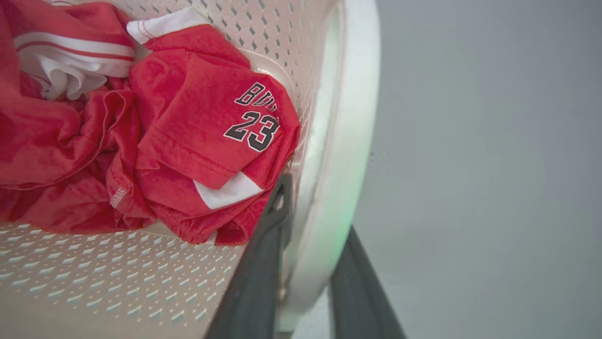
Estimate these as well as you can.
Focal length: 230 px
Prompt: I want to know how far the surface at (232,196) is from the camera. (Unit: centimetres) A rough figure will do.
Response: About 20cm

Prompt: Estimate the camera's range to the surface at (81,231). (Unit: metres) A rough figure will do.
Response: About 0.19m

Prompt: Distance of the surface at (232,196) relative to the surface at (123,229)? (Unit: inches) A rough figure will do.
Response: About 4in

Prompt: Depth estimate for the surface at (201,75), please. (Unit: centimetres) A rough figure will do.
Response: About 19cm

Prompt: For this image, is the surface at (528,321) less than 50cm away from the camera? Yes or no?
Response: Yes

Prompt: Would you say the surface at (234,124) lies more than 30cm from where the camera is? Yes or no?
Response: No

